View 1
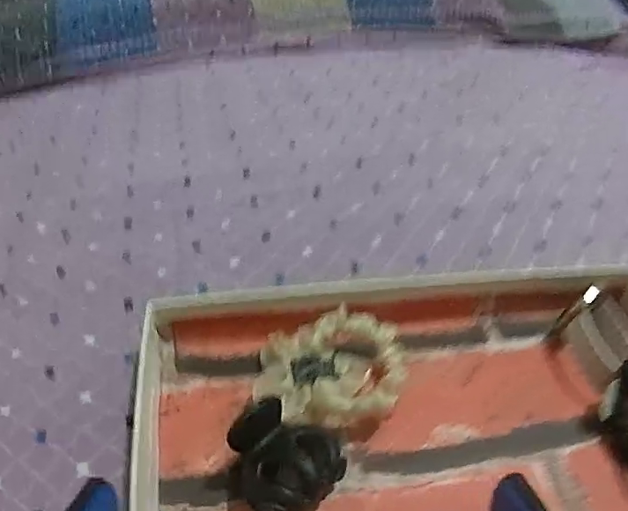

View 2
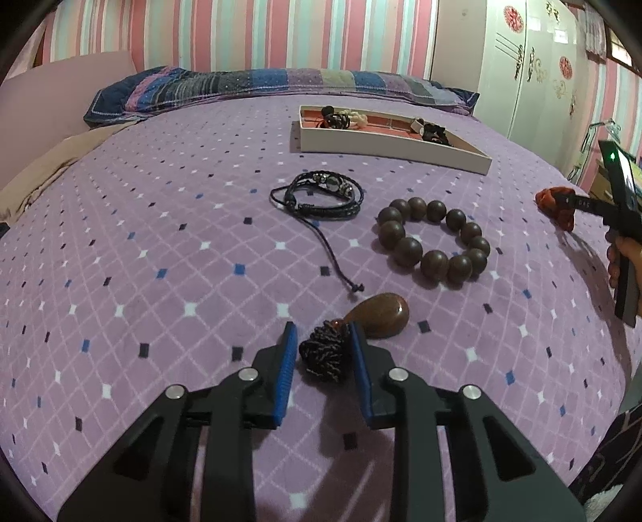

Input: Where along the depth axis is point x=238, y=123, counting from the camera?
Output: 0.467 m.
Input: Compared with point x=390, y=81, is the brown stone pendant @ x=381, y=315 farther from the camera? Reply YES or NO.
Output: NO.
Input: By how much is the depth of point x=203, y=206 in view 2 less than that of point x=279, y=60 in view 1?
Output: 0.615 m.
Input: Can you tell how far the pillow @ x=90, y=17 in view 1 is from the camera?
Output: 0.778 m.
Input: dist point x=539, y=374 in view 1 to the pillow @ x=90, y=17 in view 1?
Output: 0.833 m.
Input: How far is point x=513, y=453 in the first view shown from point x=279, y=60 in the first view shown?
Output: 0.704 m.
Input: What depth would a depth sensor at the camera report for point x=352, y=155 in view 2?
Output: 0.312 m.
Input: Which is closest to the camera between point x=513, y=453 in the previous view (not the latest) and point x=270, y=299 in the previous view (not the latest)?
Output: Point x=513, y=453 in the previous view (not the latest).
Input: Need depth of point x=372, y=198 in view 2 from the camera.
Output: 0.226 m.
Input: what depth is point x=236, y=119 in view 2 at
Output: 0.516 m.
